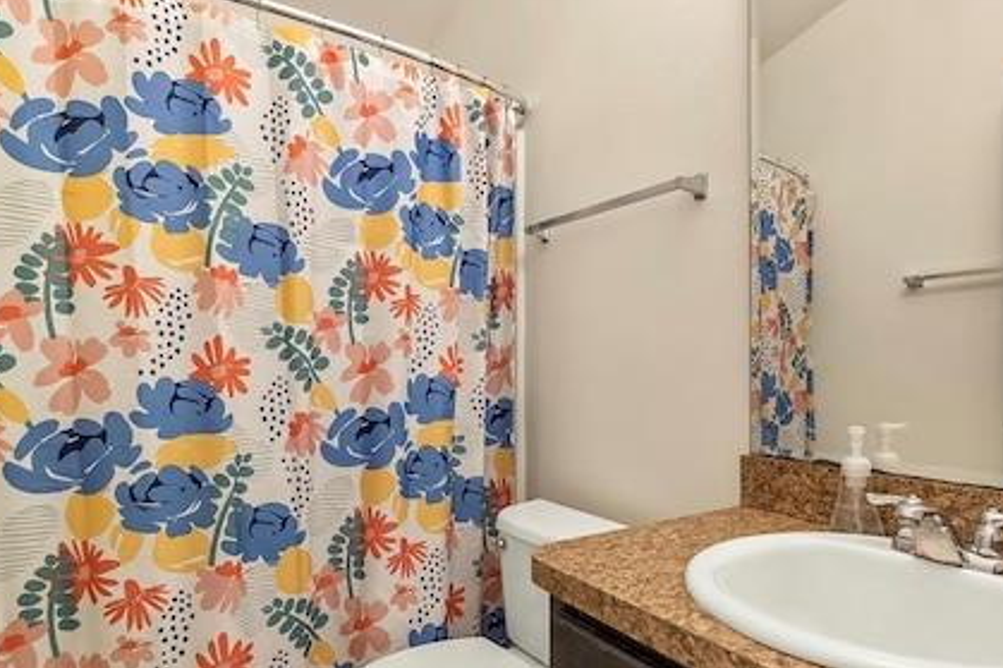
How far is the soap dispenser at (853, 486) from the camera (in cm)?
85.7
